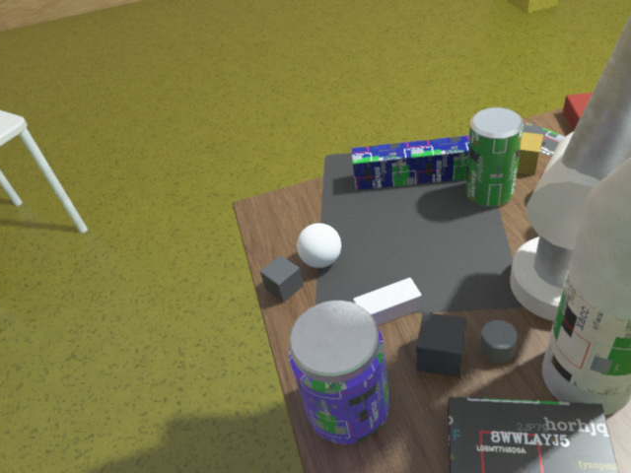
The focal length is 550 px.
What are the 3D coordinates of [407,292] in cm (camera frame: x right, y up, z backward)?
(10.8, -6.5, -63.3)

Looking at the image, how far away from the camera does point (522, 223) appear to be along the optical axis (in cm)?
72.2

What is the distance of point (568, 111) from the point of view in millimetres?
857

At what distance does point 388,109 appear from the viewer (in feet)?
7.548

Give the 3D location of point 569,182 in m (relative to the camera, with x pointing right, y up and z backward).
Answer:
(0.230, 0.049, -0.486)

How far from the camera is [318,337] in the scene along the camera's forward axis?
48.3 cm

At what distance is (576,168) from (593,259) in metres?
0.119

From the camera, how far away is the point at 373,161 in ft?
2.555

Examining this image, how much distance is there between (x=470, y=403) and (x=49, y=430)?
129.5 centimetres

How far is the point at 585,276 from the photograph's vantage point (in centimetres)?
42.6

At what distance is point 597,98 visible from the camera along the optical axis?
1.477 ft

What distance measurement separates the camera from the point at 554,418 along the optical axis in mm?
504

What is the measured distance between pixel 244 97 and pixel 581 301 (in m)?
2.279

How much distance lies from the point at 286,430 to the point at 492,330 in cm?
90.0

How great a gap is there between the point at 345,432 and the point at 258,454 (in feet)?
2.895

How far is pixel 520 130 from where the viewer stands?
0.671 meters

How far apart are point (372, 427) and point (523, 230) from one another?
34.5cm

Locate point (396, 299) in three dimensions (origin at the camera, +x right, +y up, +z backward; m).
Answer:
(0.094, -0.072, -0.628)
